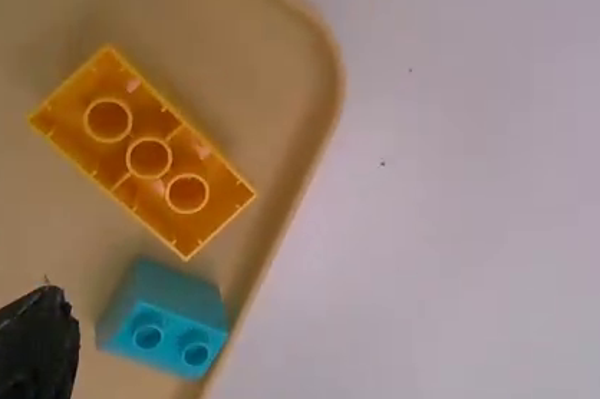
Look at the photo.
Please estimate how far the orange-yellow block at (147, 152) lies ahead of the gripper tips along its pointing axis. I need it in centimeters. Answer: 7.8 cm
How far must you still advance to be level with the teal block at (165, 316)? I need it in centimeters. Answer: 6.0 cm
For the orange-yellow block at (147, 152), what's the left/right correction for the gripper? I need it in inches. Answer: Left: 2.3 in
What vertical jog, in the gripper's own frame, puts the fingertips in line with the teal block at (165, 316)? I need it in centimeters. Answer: Down: 6.0 cm
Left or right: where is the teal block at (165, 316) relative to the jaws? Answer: Left
